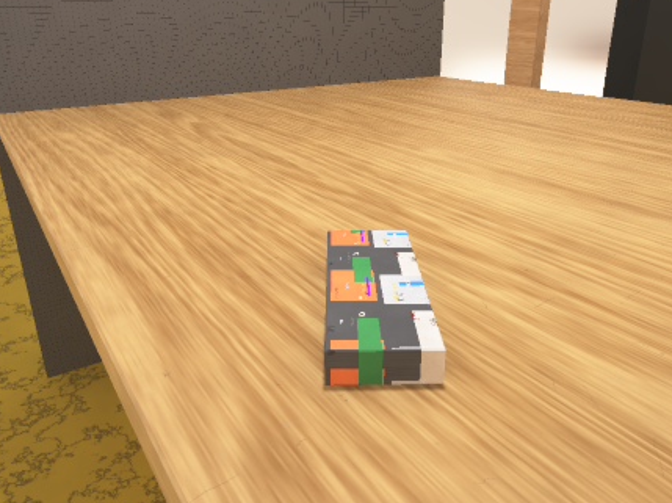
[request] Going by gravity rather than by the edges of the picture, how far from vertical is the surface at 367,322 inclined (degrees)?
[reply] 90
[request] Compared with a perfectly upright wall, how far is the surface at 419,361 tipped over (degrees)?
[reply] 0
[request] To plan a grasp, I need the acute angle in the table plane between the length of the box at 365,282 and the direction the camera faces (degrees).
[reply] 0
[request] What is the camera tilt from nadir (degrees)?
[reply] 67
